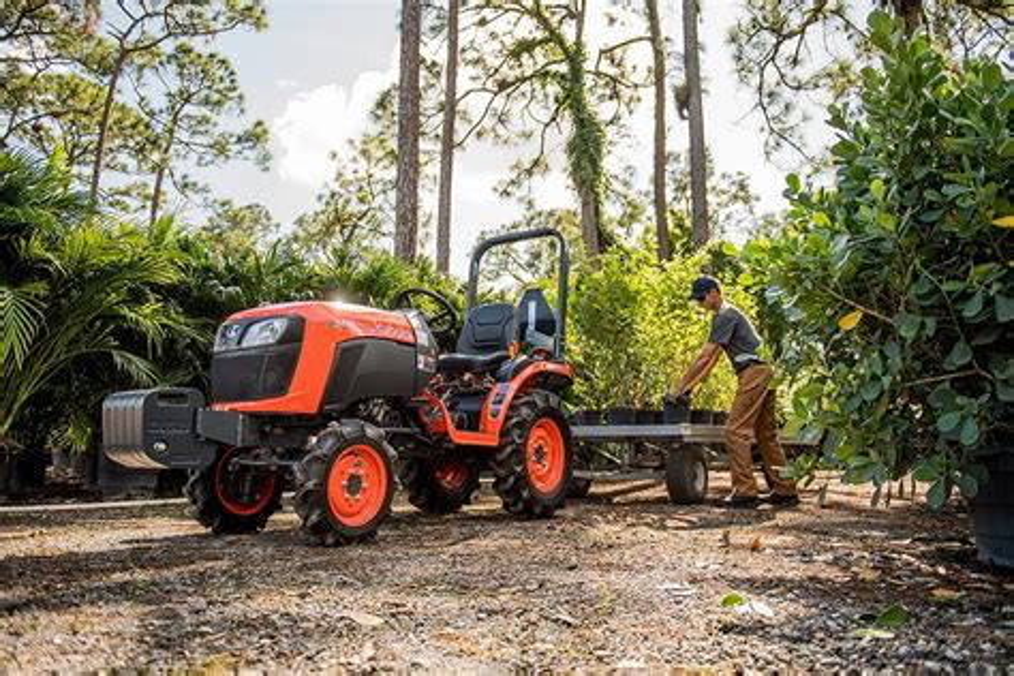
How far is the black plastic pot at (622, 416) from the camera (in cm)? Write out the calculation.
Opposite edges: (605, 415), (636, 415)
Real size ≈ 23.6 cm
Size in pixels = 636 − 605 = 31 px
Focal length ≈ 1020 px
Distance from the camera = focal length × real size ÷ size in pixels = 1020 × 23.6 ÷ 31 = 776.5 cm
